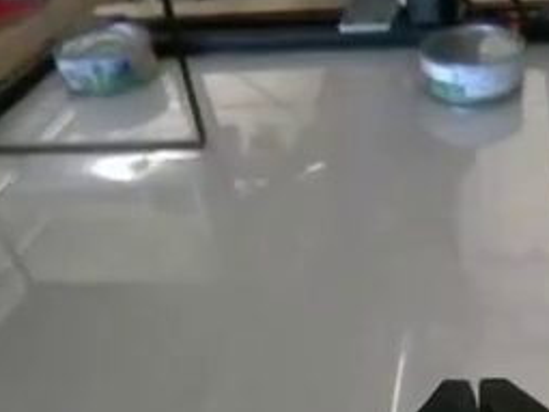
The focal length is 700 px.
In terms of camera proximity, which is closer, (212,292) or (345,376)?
(345,376)

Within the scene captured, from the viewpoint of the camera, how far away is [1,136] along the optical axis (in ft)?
2.10

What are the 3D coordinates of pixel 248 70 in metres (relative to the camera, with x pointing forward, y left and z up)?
(0.676, 0.020, 0.123)

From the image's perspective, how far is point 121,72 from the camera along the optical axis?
2.222ft

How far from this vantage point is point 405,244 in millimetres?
413

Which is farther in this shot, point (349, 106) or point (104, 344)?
point (349, 106)

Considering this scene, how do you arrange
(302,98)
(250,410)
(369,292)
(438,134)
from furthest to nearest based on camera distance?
(302,98) > (438,134) > (369,292) > (250,410)

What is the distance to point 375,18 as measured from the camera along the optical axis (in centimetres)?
67.8

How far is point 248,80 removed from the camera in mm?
657

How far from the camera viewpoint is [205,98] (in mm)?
640

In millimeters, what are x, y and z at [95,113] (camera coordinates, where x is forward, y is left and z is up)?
(648, 147, 77)

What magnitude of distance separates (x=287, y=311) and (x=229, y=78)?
0.34 metres

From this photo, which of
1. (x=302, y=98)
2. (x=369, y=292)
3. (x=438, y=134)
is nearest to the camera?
(x=369, y=292)

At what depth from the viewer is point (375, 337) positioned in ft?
1.15

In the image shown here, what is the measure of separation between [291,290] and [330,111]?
222 mm

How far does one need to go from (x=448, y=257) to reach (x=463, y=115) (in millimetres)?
181

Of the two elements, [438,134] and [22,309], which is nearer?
[22,309]

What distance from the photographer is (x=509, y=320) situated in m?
0.34

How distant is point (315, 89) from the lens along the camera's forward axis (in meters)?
0.62

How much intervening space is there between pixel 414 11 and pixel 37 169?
1.147 ft

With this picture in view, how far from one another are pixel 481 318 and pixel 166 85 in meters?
0.42

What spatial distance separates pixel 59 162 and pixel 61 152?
0.055ft

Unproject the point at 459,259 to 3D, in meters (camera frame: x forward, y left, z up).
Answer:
(0.391, -0.107, -0.030)
